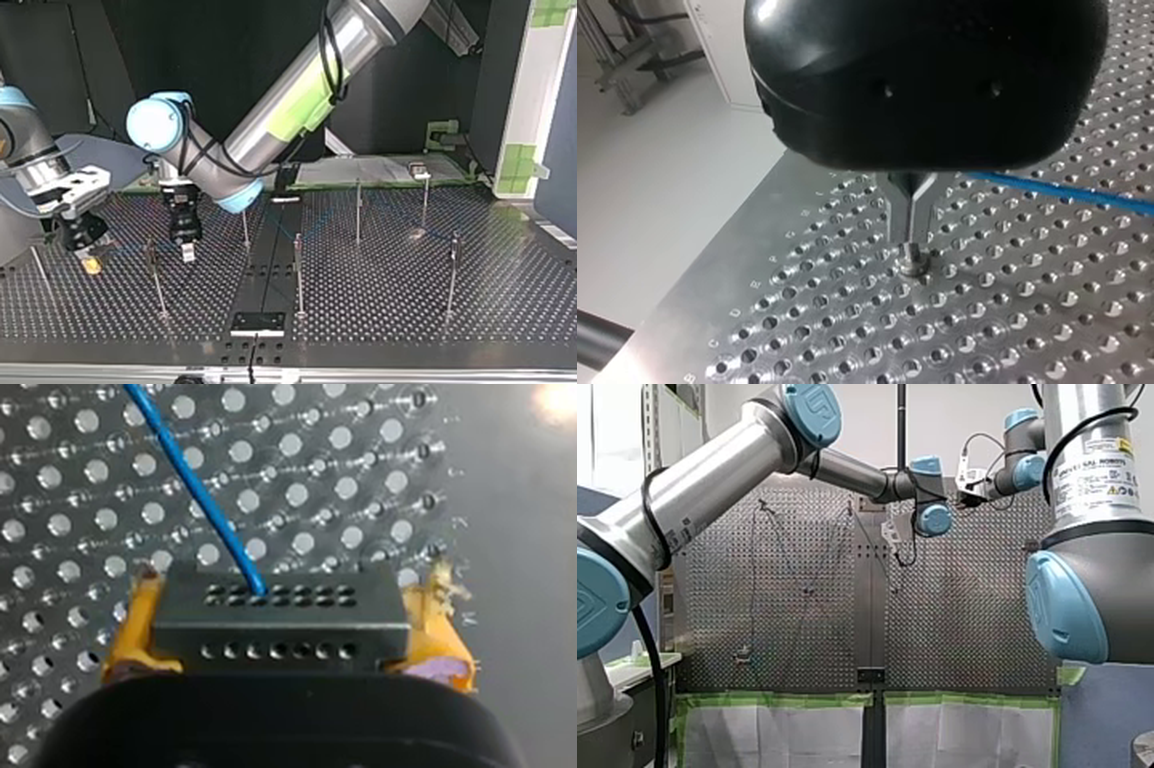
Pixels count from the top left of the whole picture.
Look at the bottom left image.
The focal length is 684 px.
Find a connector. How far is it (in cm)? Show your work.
Pixel: (276, 606)
Edge pixels: (154, 617), (406, 617)
Apparent size = 406 − 154 = 252 px
Real size ≈ 4.2 cm
Distance from the camera = focal length × real size / apparent size = 684 × 4.2 / 252 = 11.4 cm
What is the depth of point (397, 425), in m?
0.266
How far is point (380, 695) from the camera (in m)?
0.084
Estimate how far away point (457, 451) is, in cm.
26.7
